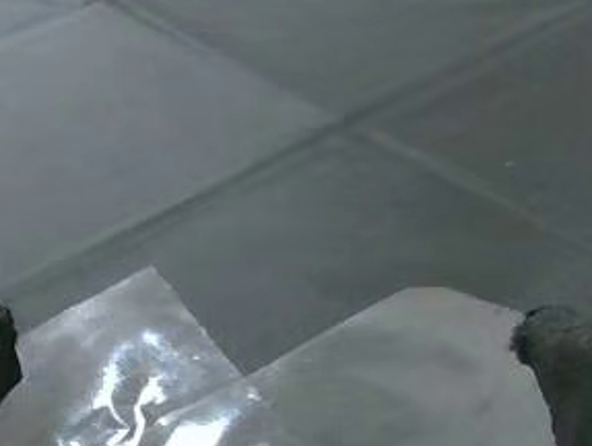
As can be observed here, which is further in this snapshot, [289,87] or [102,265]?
[289,87]

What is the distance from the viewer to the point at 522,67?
249 mm

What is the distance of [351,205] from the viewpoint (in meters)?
0.208

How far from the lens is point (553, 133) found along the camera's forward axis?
21.7 centimetres

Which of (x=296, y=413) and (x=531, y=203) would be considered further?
(x=531, y=203)

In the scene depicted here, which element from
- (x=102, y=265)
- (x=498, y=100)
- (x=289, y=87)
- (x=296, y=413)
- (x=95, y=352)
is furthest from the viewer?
(x=289, y=87)

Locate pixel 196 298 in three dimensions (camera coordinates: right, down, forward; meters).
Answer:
(-0.022, 0.017, 0.188)

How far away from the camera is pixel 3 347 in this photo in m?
0.099

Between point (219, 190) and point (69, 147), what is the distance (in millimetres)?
67

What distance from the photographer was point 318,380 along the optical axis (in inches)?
6.29

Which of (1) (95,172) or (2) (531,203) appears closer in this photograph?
(2) (531,203)

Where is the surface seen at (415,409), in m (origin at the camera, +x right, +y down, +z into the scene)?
(0.021, 0.033, 0.149)

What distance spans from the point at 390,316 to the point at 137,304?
5.8 cm

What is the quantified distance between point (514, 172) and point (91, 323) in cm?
10.6

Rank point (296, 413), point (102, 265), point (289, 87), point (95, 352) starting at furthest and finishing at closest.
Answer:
1. point (289, 87)
2. point (102, 265)
3. point (95, 352)
4. point (296, 413)

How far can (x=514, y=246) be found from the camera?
0.600ft

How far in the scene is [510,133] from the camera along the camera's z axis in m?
0.221

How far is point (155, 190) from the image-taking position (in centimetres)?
23.2

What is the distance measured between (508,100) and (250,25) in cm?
11.9

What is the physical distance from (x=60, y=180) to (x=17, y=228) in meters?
0.024

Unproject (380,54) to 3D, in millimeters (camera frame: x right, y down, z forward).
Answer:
(27, -54, 275)

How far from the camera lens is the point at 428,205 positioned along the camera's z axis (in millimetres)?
202
